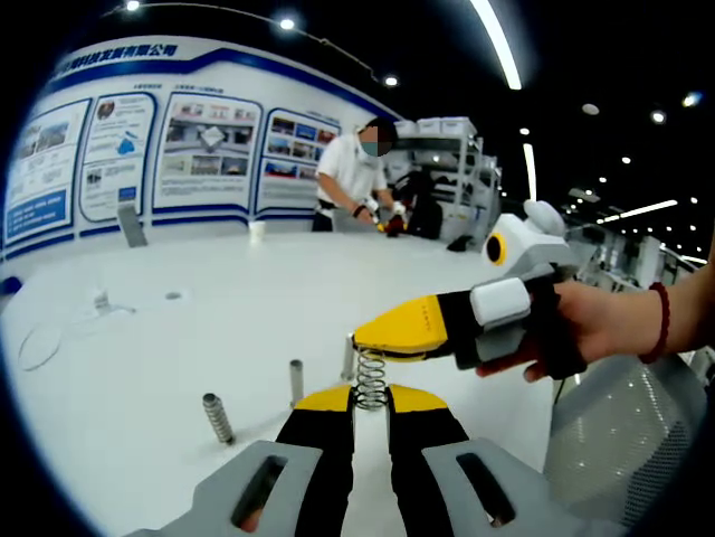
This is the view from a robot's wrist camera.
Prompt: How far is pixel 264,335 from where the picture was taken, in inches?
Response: 12.5 in

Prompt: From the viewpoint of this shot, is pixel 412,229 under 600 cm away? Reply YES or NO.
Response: YES

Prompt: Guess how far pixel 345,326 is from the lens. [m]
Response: 0.385 m

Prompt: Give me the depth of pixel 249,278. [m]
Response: 0.526 m

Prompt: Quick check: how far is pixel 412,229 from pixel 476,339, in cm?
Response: 245.1 cm

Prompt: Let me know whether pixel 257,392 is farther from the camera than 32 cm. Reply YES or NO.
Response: NO

